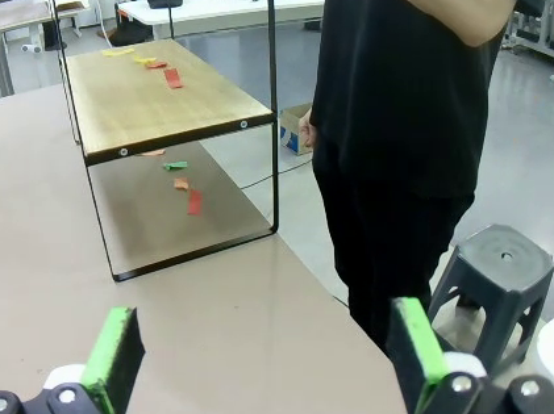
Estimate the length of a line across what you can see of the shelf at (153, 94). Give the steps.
Actual size ≈ 20.1 cm
Endpoints: (75, 112), (227, 77)
Apparent size = √((227 − 75)² + (112 − 77)²) = 156 px
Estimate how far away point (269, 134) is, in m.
2.709
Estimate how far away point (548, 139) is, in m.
2.531
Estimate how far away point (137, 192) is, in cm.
68.4
